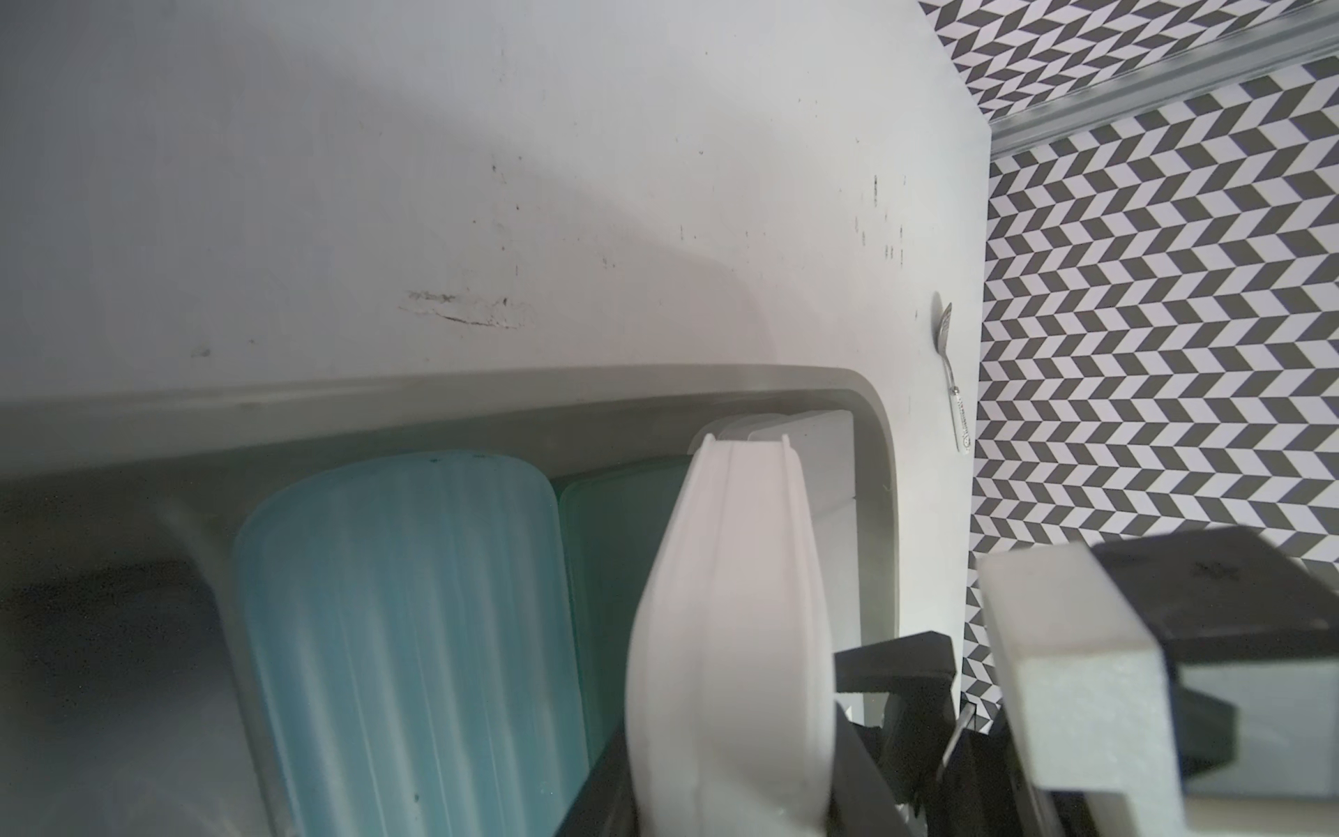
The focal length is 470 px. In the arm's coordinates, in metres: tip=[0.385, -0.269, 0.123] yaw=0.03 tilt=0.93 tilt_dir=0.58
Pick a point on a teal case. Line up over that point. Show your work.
Teal case: at (405, 616)
Where the gripper would land: (513, 605)
Error right in the image ≈ -0.030 m
Error up in the image ≈ 0.006 m (measured in the arm's xy plane; from this camera angle, the point appears below the landing spot)
Image right, in the arm's axes = (cos(yaw), sin(yaw)) = (cos(0.03), sin(0.03)) = (1.000, 0.030)
Image up, in the arm's axes = (-sin(yaw), cos(yaw)) = (-0.030, 1.000)
Move = error right * image right + error up * image up = -0.030 * (1.000, 0.030) + 0.006 * (-0.030, 1.000) = (-0.030, 0.005) m
Goal = tip + move = (0.385, -0.269) + (-0.030, 0.005) = (0.355, -0.264) m
Length of the move = sqrt((-0.030)^2 + 0.005^2) = 0.030 m
Lined up to begin with (within 0.02 m)? 0.030 >= 0.02, so no
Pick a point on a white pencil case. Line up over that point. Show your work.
White pencil case: at (724, 616)
Where the gripper would land: (513, 605)
Error right in the image ≈ -0.013 m (measured in the arm's xy plane; from this camera angle, the point appears right of the landing spot)
Error up in the image ≈ 0.024 m (measured in the arm's xy plane; from this camera angle, the point appears below the landing spot)
Image right, in the arm's axes = (cos(yaw), sin(yaw)) = (cos(0.03), sin(0.03)) = (1.000, 0.030)
Image up, in the arm's axes = (-sin(yaw), cos(yaw)) = (-0.030, 1.000)
Move = error right * image right + error up * image up = -0.013 * (1.000, 0.030) + 0.024 * (-0.030, 1.000) = (-0.014, 0.024) m
Goal = tip + move = (0.385, -0.269) + (-0.014, 0.024) = (0.371, -0.245) m
Length of the move = sqrt((-0.014)^2 + 0.024^2) = 0.028 m
Lined up to begin with (within 0.02 m)? 0.028 >= 0.02, so no
